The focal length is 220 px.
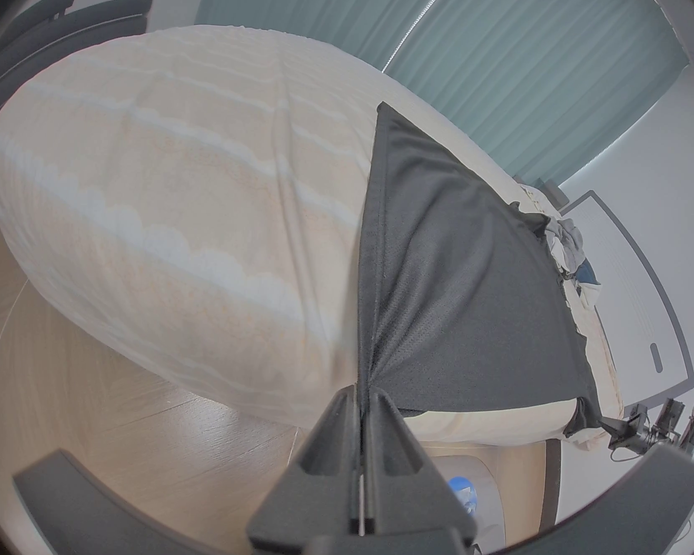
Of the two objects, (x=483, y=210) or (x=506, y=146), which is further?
(x=506, y=146)

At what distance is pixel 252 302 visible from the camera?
0.093 m

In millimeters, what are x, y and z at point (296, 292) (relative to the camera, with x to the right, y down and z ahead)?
(-24, 7, 101)

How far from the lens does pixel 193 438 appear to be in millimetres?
316

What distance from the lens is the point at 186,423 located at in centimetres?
32.3

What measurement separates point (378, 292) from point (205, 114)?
0.587ft

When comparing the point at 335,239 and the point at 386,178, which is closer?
the point at 335,239

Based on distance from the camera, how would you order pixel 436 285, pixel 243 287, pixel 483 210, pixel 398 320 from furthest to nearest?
pixel 483 210 → pixel 436 285 → pixel 398 320 → pixel 243 287

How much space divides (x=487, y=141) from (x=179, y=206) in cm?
193.2

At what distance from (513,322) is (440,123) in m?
0.775

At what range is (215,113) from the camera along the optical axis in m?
0.126

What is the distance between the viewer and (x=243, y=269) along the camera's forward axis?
9.4cm

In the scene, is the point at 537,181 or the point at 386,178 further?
the point at 537,181

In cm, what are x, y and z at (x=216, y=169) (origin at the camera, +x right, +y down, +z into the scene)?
(-7.5, -6.1, 10.5)

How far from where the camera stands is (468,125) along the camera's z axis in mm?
1241

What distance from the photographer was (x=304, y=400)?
117mm

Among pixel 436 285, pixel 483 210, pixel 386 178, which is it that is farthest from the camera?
pixel 483 210

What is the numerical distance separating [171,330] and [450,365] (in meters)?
0.159

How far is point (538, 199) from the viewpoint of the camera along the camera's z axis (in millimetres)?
1057

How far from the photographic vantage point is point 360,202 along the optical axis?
15.0cm

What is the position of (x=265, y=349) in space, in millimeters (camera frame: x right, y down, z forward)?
(-39, 34, 97)

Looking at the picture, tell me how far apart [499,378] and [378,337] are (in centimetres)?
11.7

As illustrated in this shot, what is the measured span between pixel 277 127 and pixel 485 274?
0.220 metres
